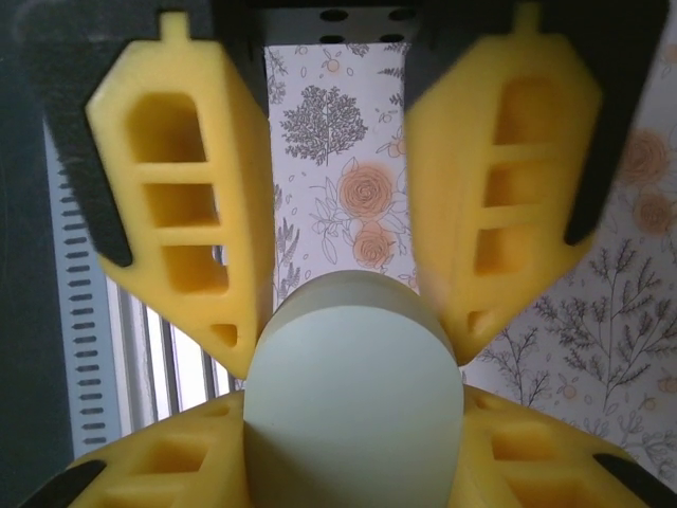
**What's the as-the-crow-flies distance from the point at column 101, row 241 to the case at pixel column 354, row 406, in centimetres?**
5.0

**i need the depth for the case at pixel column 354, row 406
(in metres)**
0.070

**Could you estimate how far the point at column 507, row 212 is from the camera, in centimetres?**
6.7

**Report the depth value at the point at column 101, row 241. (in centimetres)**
6.5

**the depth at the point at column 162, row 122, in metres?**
0.063

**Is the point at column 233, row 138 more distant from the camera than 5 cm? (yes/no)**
Yes.

